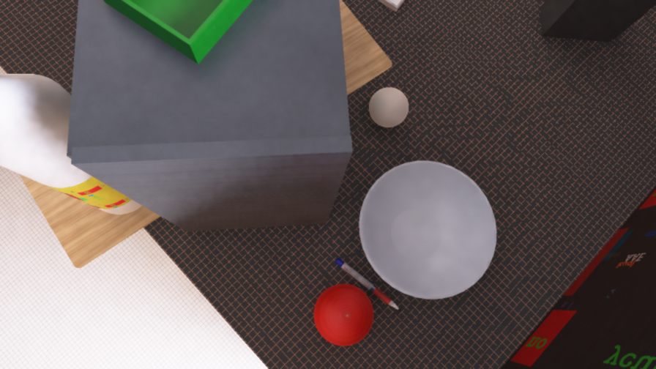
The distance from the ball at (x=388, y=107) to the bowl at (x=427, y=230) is 18.0 centimeters.
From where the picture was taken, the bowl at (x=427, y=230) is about 63.0 centimeters away.
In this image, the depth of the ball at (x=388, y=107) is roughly 61.8 centimeters.
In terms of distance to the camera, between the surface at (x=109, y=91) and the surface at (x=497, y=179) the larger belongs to the surface at (x=497, y=179).
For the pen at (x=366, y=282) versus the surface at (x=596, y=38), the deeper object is the surface at (x=596, y=38).
